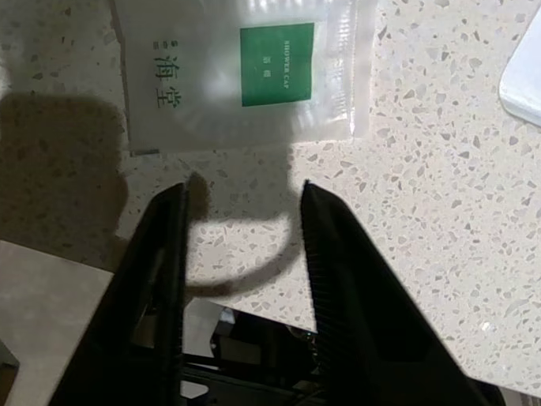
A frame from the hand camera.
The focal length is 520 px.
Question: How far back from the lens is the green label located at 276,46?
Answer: Looks like 19.4 cm.

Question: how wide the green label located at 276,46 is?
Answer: Looks like 2.7 cm.

